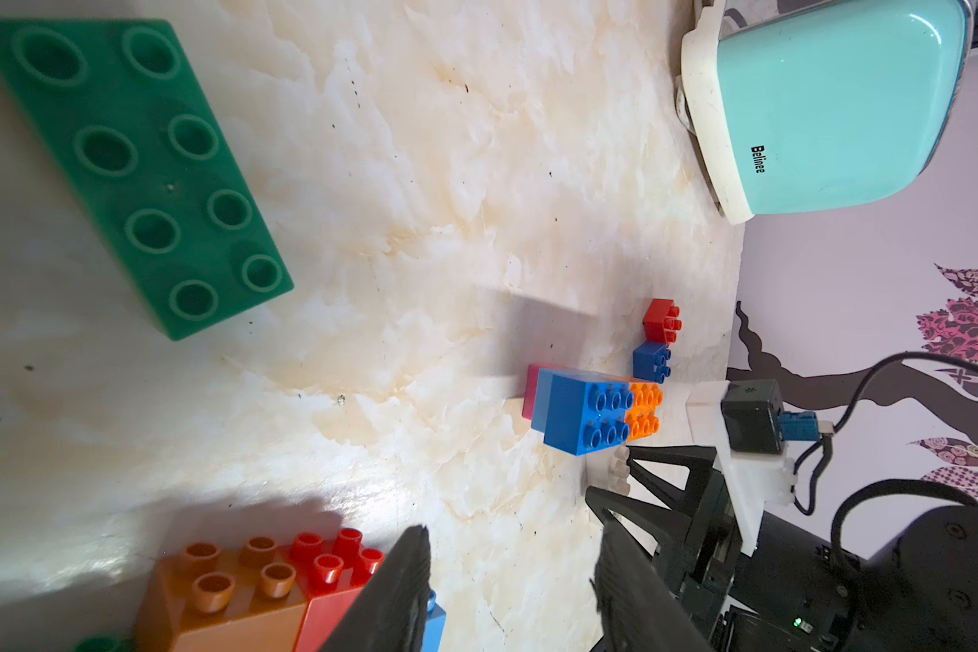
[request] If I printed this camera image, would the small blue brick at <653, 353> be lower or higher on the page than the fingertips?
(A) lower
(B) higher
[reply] B
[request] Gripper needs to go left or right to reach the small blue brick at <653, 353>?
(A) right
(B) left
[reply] A
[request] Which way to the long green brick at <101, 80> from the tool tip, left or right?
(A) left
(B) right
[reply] A
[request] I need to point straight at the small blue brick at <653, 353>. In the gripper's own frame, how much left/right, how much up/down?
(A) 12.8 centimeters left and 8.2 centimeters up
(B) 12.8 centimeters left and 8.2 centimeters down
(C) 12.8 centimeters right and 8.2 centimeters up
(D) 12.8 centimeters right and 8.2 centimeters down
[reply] D
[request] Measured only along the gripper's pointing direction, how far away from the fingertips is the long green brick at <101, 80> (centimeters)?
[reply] 3.0 centimeters
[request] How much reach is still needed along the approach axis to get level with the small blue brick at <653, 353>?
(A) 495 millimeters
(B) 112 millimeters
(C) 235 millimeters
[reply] C
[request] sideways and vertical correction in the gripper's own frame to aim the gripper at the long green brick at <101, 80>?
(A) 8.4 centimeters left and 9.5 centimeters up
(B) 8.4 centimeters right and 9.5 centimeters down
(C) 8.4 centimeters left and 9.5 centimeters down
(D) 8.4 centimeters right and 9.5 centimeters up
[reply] A
